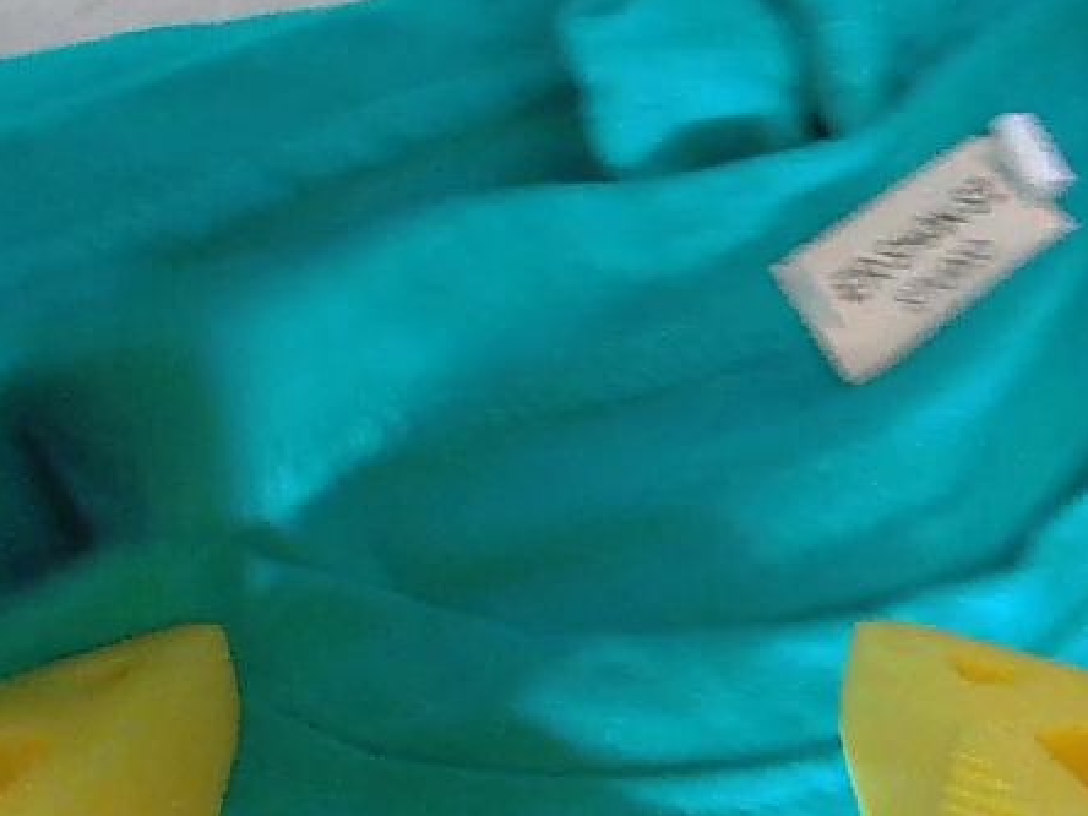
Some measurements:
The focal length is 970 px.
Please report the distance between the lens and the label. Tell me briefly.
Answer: About 115 mm.
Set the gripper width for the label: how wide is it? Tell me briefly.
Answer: 17 mm
